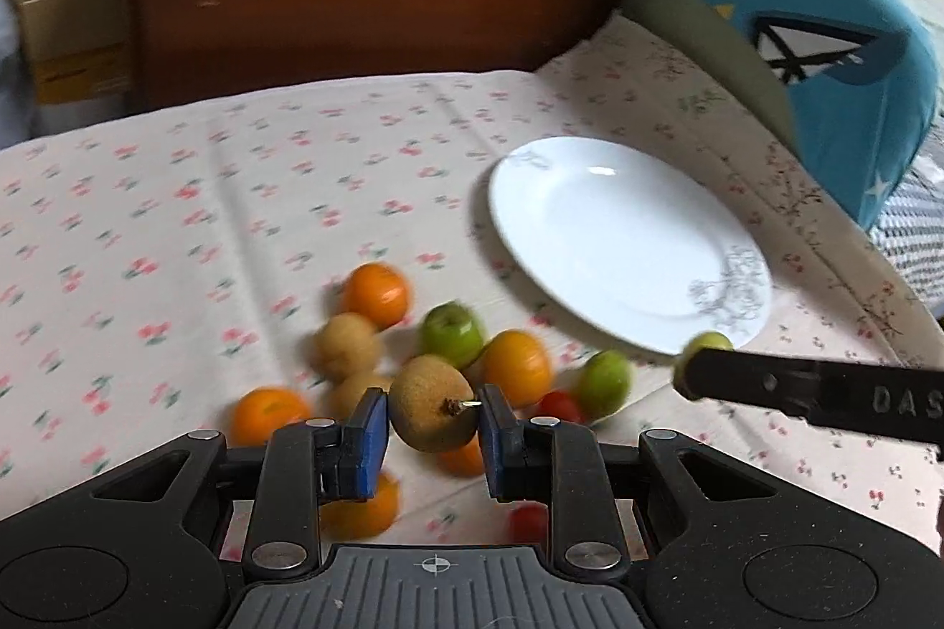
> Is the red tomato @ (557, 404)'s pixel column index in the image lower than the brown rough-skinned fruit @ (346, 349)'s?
No.
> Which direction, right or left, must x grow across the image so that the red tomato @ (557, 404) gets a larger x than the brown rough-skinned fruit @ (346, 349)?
Right.
